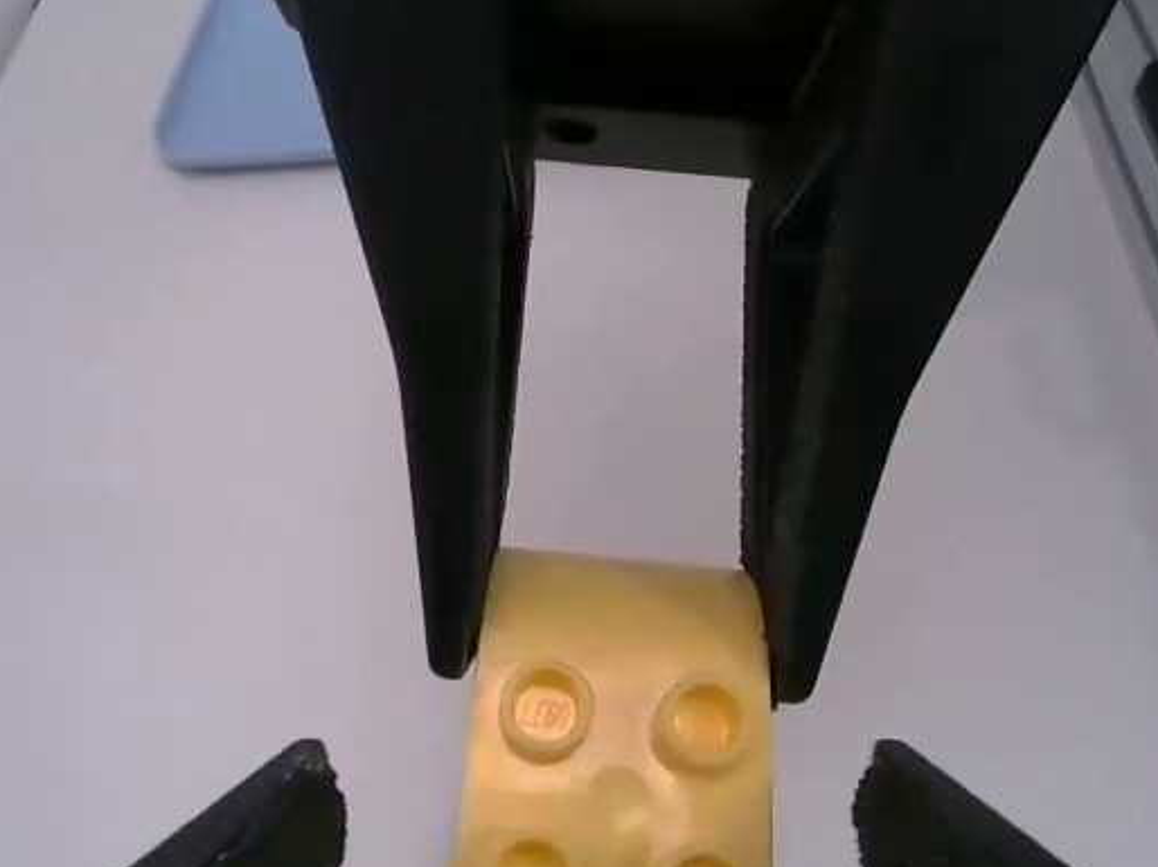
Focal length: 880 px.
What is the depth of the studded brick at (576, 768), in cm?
8.6
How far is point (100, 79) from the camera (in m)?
0.569
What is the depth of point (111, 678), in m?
0.363
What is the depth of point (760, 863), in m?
0.084
